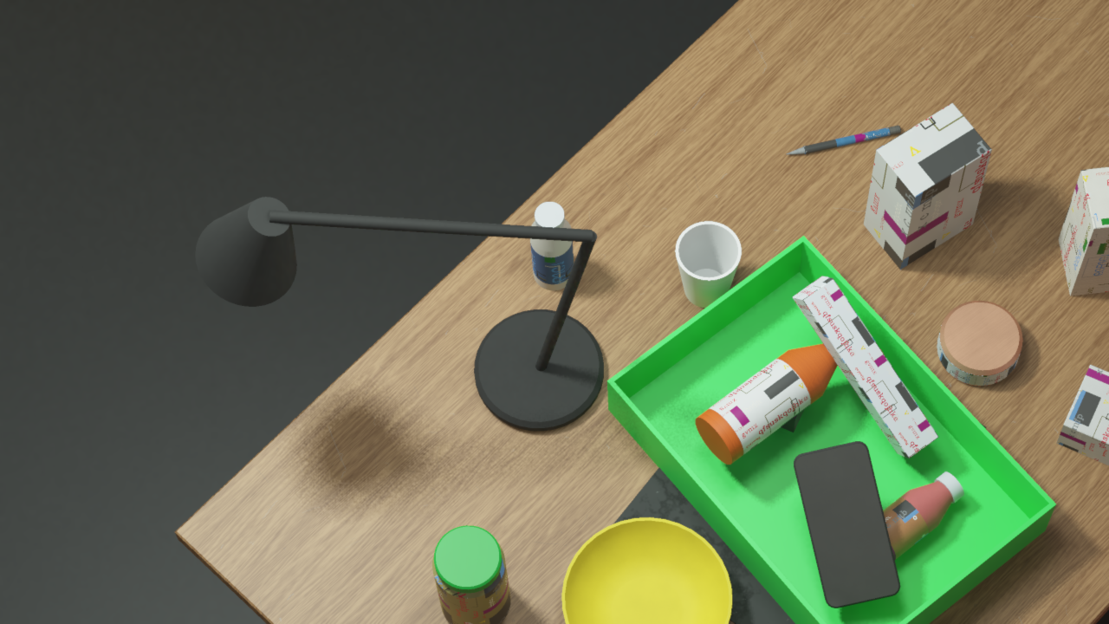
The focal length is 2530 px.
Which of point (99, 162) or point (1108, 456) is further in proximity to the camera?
point (99, 162)

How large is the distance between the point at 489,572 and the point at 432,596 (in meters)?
0.153

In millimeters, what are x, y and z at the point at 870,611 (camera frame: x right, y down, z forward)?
(314, 298, 2515)

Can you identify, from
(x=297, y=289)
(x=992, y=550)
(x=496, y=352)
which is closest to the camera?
(x=992, y=550)

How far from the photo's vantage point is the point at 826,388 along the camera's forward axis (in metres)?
2.618

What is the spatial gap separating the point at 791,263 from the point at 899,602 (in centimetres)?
37.4

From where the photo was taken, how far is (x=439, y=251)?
3.591 metres

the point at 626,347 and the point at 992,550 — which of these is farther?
the point at 626,347

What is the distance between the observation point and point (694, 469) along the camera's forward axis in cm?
258.5

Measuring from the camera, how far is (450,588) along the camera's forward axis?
241.6 centimetres

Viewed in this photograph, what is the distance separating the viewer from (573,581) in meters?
2.503

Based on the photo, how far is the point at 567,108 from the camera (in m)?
3.683

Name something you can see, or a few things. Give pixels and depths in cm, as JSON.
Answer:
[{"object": "bottle", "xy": [551, 253], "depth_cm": 259.9}]

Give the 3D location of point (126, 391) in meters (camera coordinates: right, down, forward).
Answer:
(-0.596, 0.110, 3.515)

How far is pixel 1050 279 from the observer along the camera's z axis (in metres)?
2.666

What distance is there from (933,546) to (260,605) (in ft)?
2.229

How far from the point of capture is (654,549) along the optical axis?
2534mm

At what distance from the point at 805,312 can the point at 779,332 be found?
0.122 meters
